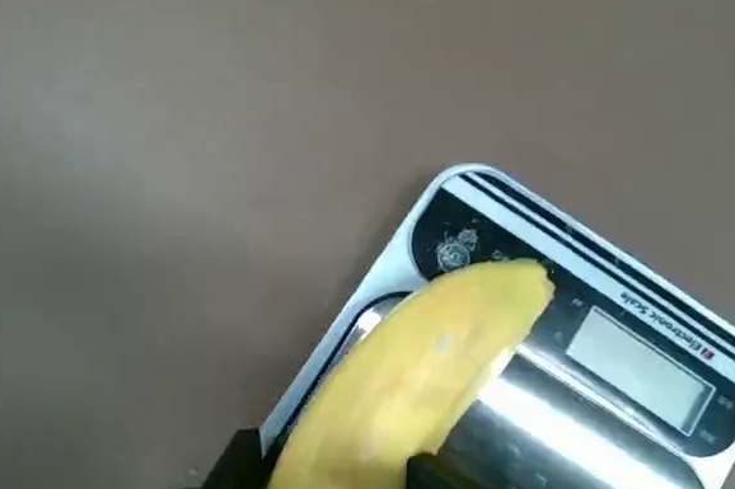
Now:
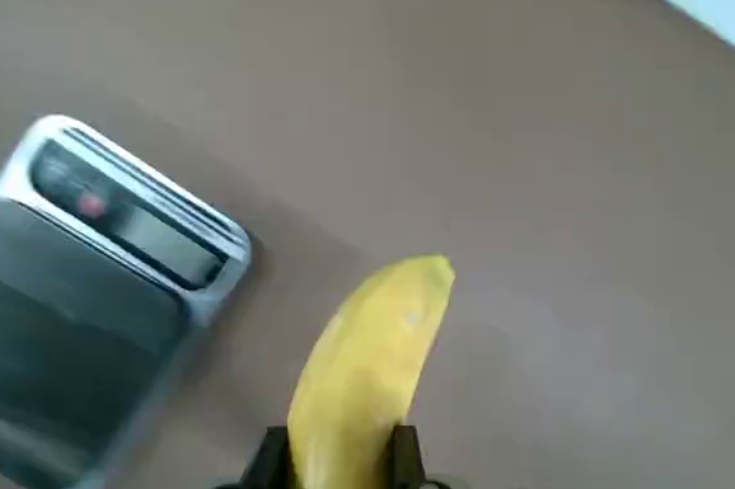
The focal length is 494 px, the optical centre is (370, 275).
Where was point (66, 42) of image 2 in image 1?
[455, 69]
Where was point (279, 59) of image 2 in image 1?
out of view
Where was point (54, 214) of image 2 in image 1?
hidden
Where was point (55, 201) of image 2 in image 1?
hidden
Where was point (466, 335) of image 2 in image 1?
out of view
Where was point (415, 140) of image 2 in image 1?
out of view
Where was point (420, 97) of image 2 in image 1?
out of view
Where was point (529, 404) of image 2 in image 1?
out of view
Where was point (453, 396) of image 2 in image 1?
out of view
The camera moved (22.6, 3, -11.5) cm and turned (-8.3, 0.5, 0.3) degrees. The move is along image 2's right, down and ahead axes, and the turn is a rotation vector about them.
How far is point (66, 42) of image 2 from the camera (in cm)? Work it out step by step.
Same point in image 1: (455, 69)
Lens distortion: small
Without the rotation = (455, 69) rotated by (8.3, -0.5, -0.3) degrees = (455, -21)
Parallax in x = 455 - 66 = 389 px
Pixels from centre = 455 - 370 = 85 px
Depth = (focal length · move right - pixels from centre · move ahead) / parallax = (494 · 22.6 - 85 · (-11.5)) / 389 = (11164.4 - (-977.5)) / 389 = 12141.9 / 389 = 31.2 cm
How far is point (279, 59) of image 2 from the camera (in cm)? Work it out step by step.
Same point in image 1: out of view, so can't triangulate
Estimated depth ≈ 31.7 cm
